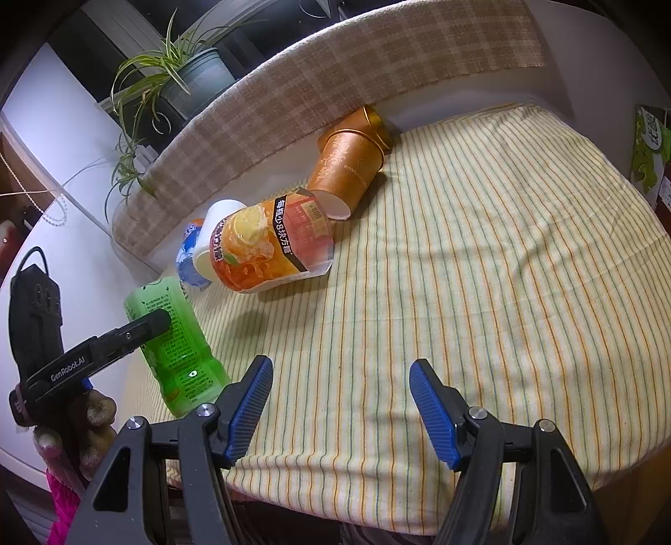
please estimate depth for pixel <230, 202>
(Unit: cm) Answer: 32.1
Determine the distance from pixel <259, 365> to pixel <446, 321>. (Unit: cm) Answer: 12.0
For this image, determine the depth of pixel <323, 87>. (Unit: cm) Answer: 26.6
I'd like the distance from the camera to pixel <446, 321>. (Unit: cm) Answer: 16.0
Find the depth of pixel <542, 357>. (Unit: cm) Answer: 11.2
